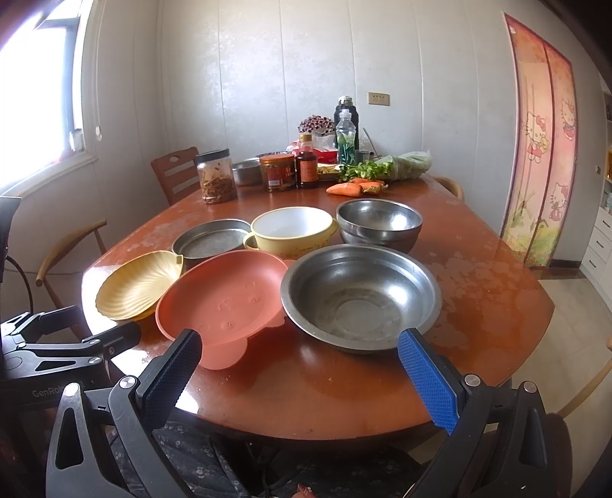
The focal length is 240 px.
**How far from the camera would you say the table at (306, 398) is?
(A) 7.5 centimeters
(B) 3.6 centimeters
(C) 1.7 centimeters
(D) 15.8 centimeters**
(D) 15.8 centimeters

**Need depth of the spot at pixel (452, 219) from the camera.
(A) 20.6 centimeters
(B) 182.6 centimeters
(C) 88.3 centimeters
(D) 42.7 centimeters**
(D) 42.7 centimeters

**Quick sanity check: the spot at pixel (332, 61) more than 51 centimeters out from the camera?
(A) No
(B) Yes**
(B) Yes

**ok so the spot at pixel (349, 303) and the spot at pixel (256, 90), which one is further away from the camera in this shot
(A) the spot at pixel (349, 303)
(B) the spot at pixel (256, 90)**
(B) the spot at pixel (256, 90)

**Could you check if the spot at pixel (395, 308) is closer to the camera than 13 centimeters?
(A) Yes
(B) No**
(B) No

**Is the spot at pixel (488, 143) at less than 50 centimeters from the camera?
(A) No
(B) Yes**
(A) No

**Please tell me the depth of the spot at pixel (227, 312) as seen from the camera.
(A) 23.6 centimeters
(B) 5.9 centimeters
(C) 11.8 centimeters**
(A) 23.6 centimeters

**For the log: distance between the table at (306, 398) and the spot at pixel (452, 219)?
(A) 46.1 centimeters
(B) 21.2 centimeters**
(A) 46.1 centimeters

